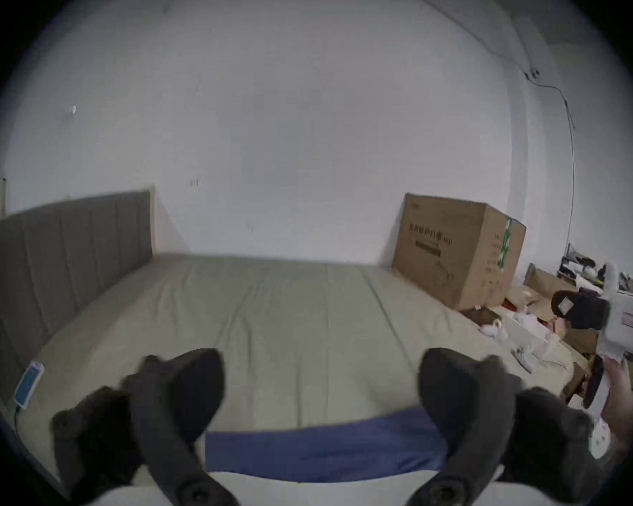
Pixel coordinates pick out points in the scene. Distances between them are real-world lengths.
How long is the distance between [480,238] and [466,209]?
0.154 metres

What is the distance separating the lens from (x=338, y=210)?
1133 millimetres

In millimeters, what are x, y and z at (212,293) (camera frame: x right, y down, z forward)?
(-369, 140, 644)

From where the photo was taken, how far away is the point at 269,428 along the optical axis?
247 millimetres

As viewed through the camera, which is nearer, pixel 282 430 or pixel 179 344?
pixel 282 430

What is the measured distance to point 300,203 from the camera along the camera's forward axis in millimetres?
1077

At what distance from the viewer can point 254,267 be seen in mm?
935

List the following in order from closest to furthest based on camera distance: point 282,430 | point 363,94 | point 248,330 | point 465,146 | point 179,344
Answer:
1. point 282,430
2. point 179,344
3. point 248,330
4. point 363,94
5. point 465,146

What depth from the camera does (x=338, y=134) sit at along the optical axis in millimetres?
999

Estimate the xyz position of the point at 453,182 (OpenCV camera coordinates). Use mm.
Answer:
(993, -527, 1203)

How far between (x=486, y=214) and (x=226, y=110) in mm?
1335

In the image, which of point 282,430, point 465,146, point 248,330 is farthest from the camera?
point 465,146

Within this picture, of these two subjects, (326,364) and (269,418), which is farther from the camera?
(326,364)

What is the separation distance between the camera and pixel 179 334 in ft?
1.357

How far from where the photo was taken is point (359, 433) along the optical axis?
25.0 centimetres

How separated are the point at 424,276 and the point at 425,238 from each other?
0.686 feet

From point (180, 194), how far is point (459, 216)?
55.69 inches

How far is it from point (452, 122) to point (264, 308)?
1682 millimetres

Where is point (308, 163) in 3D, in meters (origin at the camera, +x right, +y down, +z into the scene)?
(-0.043, -0.481, 1.022)

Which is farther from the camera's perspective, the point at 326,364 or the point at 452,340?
the point at 452,340

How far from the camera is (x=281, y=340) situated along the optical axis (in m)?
0.482

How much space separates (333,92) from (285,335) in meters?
1.208

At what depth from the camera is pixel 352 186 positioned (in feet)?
3.632
